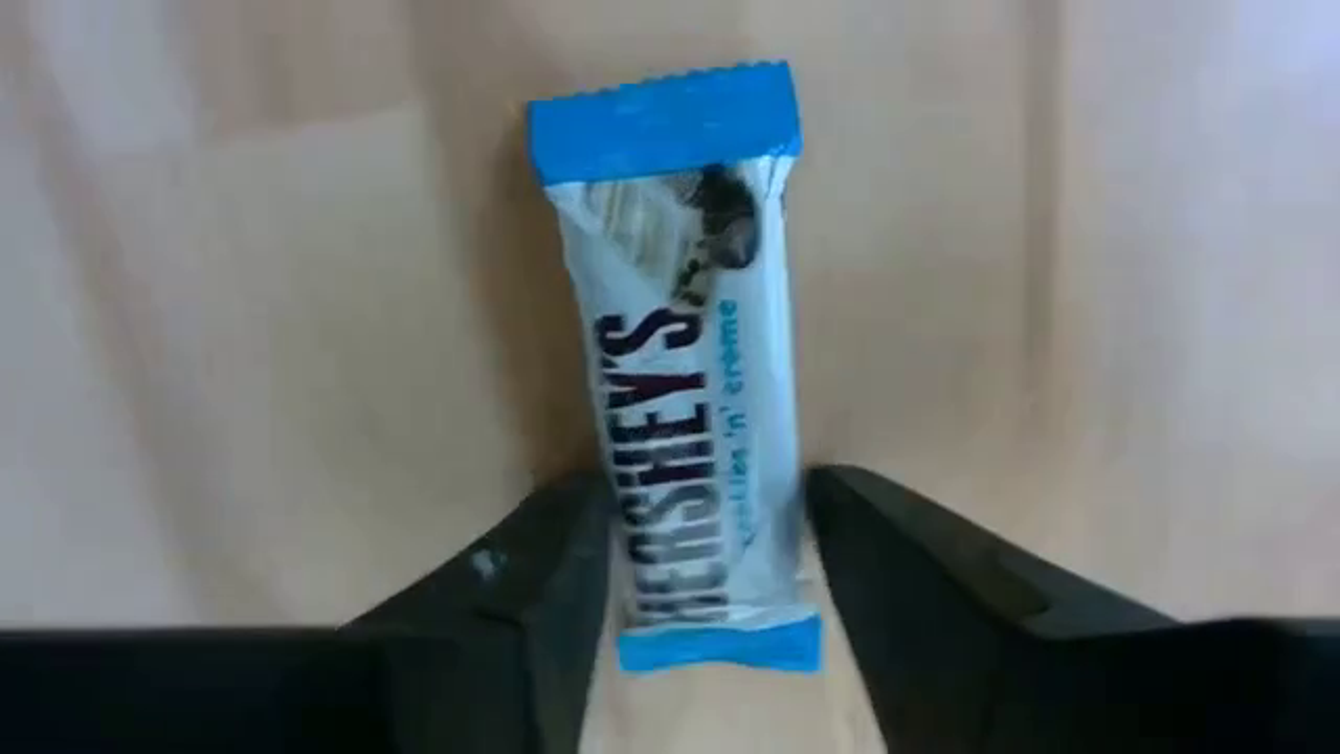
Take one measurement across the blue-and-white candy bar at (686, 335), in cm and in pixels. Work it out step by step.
Actual size ≈ 7.9 cm
Edge pixels: (658, 78), (723, 660)
Size in the image = sqrt((723 - 658)^2 + (660 - 78)^2) = 586 px
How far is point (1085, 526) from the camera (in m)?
0.112
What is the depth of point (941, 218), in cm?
9.6
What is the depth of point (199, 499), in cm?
10.3
